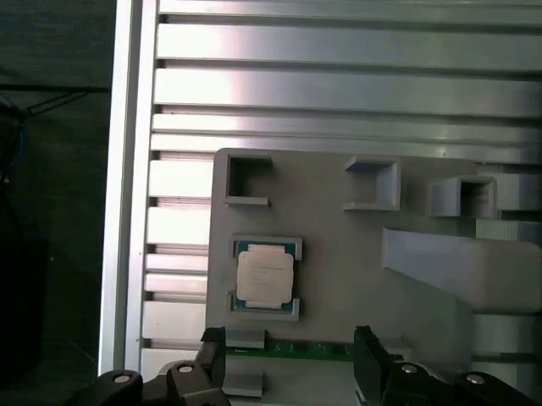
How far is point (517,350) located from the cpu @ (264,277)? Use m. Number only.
0.220
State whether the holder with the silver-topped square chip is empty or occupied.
Occupied
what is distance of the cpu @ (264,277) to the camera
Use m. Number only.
0.260
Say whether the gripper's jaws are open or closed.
Open, jaws spread apart
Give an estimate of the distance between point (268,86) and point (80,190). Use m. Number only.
1.084
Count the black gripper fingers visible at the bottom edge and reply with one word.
Two
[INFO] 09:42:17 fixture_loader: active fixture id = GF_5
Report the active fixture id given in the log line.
The active fixture id is GF_5.
